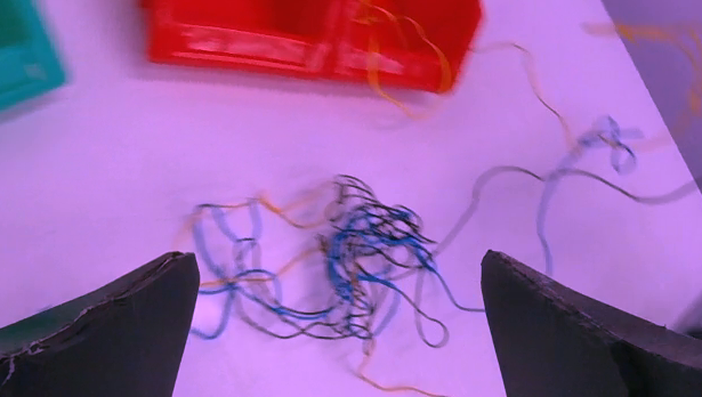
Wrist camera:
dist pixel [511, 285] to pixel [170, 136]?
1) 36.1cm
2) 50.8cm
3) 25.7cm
3) 25.7cm
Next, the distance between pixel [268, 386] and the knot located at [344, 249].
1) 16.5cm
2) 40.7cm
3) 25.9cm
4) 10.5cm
4) 10.5cm
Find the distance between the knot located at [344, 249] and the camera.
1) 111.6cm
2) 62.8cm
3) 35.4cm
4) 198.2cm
3) 35.4cm
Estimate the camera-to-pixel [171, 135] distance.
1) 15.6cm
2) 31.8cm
2) 31.8cm
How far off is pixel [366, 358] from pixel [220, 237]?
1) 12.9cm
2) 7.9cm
1) 12.9cm
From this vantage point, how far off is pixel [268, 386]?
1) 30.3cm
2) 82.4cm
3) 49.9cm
1) 30.3cm
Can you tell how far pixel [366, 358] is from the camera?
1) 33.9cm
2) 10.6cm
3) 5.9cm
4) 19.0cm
1) 33.9cm
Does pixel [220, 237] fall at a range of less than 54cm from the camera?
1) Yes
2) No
1) Yes
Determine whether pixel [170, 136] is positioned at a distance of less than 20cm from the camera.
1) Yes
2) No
2) No
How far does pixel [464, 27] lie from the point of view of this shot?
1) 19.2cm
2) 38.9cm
2) 38.9cm
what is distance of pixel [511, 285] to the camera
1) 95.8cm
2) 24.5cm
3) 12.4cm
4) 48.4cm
3) 12.4cm
